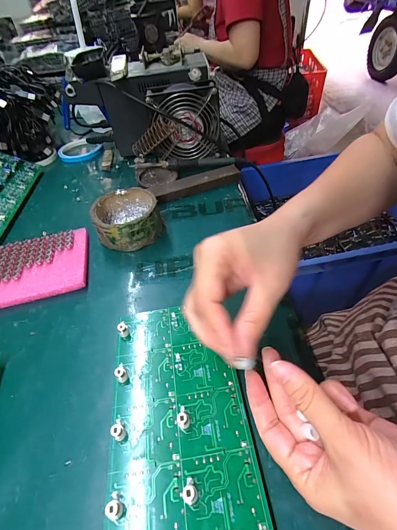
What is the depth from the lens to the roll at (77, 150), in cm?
60.5
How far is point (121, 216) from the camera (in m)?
0.372
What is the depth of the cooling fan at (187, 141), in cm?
49.2
